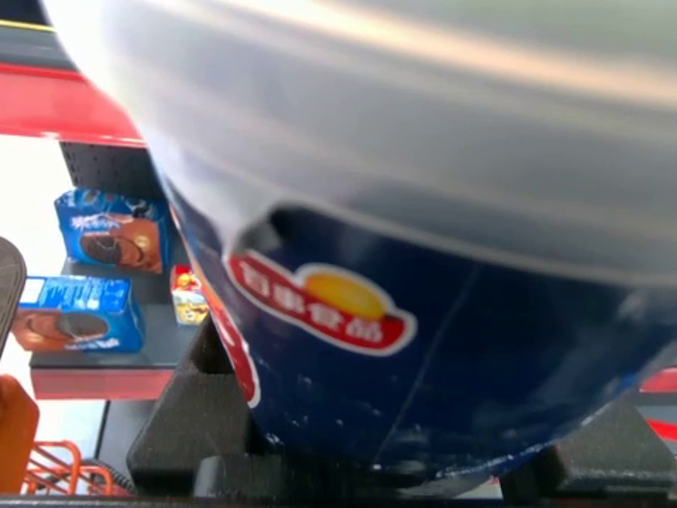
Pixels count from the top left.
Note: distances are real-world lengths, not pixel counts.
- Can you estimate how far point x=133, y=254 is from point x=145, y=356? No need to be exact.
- About 5 in.
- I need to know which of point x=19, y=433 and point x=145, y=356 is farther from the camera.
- Point x=145, y=356.
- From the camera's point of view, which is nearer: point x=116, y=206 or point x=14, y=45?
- Point x=14, y=45.
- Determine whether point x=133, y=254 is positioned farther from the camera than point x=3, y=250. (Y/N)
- Y.
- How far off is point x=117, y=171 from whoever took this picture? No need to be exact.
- About 23 in.
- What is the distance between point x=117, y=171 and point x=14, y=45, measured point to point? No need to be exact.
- About 13 in.
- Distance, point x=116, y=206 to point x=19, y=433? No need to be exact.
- About 14 in.
